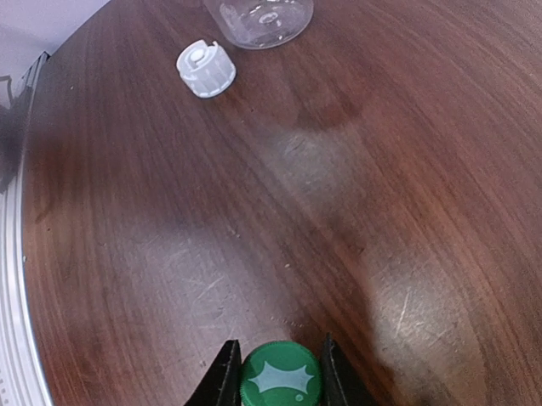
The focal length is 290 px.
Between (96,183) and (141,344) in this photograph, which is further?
(96,183)

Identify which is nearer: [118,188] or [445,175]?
[445,175]

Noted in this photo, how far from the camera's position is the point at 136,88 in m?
0.211

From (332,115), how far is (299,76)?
36mm

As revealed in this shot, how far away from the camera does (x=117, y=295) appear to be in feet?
0.506

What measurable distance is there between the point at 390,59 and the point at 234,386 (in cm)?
17.8

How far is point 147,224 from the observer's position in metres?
0.162

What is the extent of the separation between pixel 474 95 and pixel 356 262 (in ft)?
0.369

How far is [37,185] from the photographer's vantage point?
228mm

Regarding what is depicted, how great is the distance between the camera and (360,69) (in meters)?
0.149

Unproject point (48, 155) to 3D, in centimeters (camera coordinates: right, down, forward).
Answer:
(-23.3, -4.9, 23.7)

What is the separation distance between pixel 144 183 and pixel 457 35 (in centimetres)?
22.5

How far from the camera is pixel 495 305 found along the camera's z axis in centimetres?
9.3

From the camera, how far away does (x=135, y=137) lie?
190 millimetres

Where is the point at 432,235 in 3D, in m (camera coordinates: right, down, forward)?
(0.070, 0.014, 0.112)

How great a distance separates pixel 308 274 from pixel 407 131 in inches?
3.34

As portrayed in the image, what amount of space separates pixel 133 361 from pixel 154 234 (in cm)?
7.8

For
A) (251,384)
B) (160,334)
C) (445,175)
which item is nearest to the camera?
(251,384)

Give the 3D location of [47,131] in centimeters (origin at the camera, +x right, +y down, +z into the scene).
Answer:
(-25.8, -8.2, 25.6)

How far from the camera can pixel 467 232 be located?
0.351 feet

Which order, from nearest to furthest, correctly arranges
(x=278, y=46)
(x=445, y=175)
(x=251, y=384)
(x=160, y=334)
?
(x=251, y=384), (x=445, y=175), (x=160, y=334), (x=278, y=46)

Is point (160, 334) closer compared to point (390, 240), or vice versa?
point (390, 240)

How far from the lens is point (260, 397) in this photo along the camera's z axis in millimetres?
75
